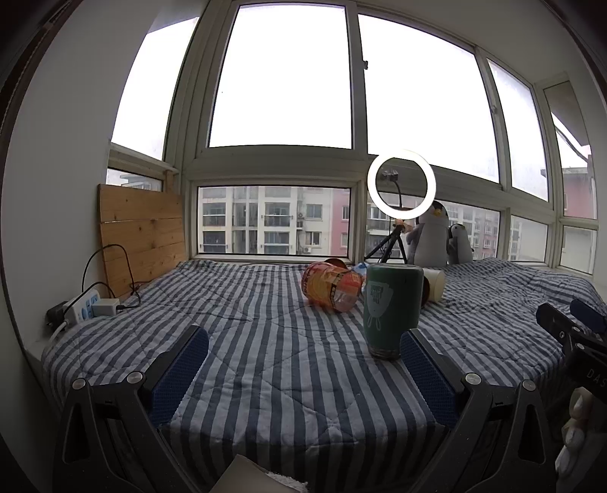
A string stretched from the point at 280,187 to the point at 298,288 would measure 49.1 cm.
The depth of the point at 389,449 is 14.9 cm.
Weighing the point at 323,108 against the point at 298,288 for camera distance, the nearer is the point at 298,288.
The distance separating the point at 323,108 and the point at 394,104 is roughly 33.6 cm.
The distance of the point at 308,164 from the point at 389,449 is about 86.2 cm.
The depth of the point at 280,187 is 89.5 cm.
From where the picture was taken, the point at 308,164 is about 82.8 cm away.
